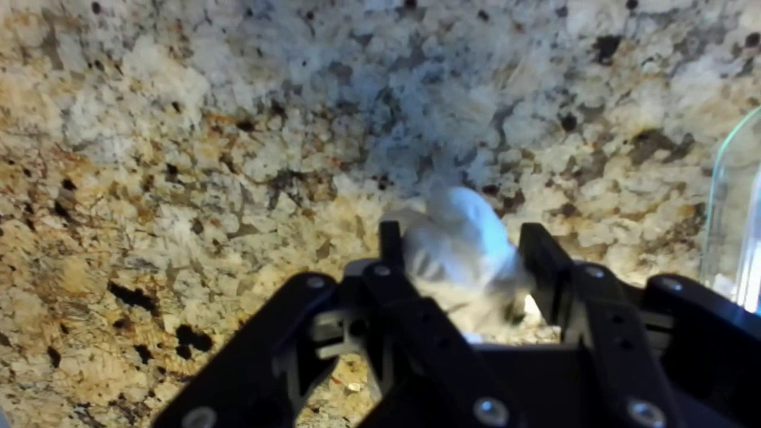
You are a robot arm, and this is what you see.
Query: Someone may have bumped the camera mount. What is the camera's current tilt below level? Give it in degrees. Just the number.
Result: 63
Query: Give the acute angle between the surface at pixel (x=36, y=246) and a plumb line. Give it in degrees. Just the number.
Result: 90
